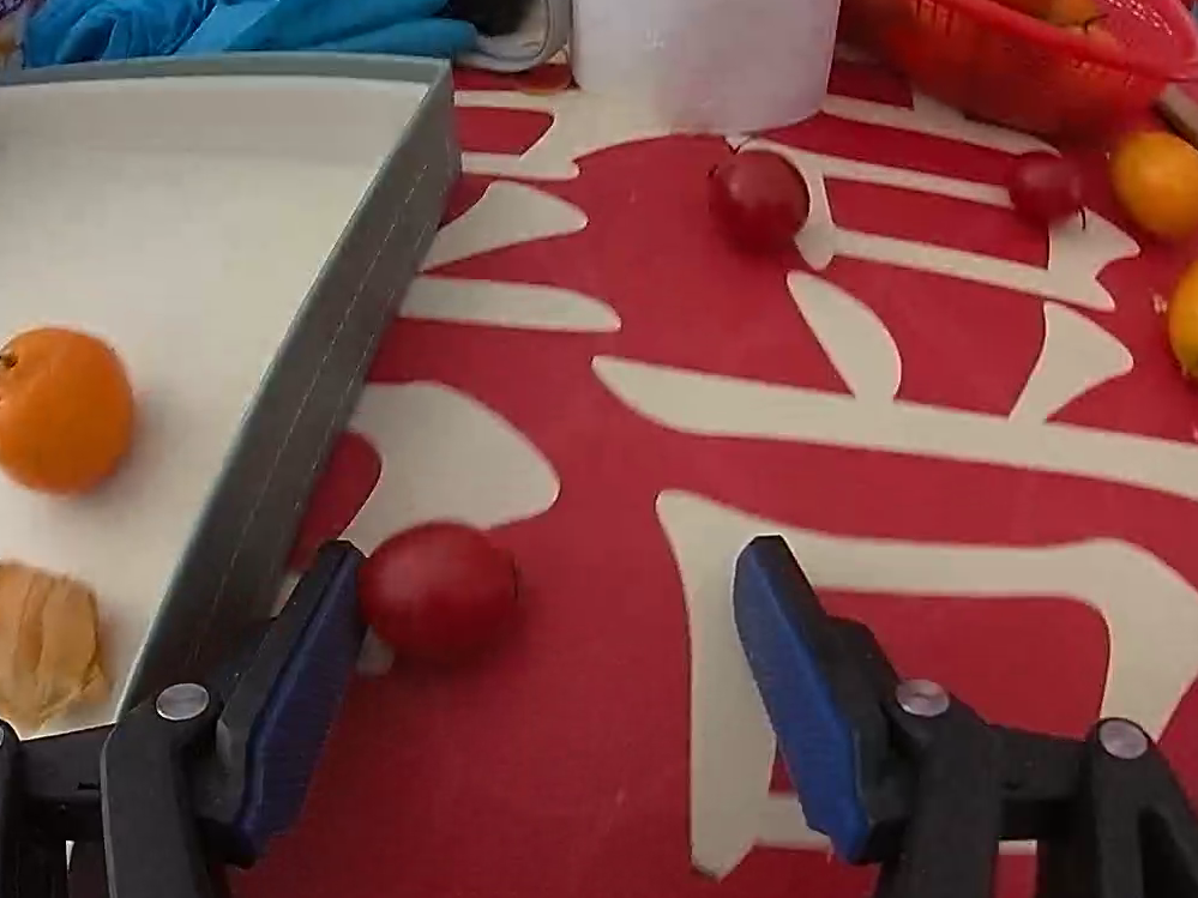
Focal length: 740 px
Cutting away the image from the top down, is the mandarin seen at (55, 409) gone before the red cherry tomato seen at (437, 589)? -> yes
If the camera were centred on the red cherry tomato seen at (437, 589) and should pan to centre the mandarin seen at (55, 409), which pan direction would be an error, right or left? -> right
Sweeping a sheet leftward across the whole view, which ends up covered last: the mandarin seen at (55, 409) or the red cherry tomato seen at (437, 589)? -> the mandarin
